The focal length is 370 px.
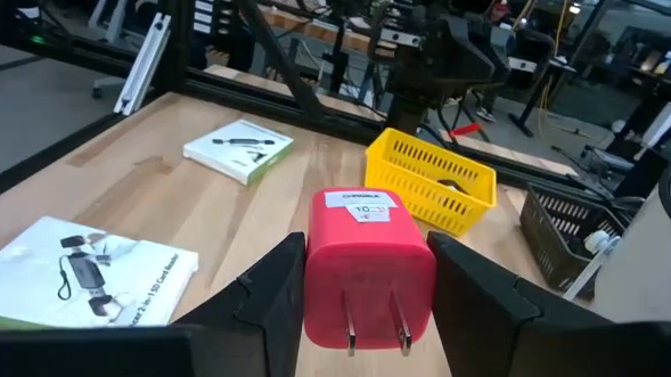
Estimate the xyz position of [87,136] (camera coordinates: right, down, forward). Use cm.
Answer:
(-26.6, -5.6, 39.5)

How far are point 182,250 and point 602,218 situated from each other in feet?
1.64

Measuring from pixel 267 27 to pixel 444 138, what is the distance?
0.33 m

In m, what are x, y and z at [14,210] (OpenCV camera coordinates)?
(-0.248, 0.017, 0.284)

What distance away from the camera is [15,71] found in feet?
7.40

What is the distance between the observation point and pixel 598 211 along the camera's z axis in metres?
0.48

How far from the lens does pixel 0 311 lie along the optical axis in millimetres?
204

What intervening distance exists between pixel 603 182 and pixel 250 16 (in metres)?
3.82

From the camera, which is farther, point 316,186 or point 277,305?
point 316,186

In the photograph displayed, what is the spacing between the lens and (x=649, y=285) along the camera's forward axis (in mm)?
195

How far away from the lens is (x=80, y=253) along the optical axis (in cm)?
24.8

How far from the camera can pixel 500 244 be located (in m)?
0.43

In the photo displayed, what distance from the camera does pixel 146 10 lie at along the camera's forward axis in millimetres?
1959

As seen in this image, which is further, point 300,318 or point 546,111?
point 546,111

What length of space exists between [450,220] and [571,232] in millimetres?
201

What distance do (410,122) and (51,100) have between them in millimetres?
2331

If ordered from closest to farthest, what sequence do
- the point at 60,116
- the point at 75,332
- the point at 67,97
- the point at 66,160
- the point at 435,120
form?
1. the point at 75,332
2. the point at 66,160
3. the point at 435,120
4. the point at 60,116
5. the point at 67,97

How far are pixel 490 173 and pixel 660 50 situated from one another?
4.37m

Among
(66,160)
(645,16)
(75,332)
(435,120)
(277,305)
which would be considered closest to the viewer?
(75,332)

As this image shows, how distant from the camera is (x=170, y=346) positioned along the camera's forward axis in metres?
0.04

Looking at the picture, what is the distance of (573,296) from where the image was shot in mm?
281

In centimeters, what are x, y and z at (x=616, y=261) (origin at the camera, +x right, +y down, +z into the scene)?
(17.2, 4.5, 22.3)

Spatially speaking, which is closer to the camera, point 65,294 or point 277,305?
point 277,305
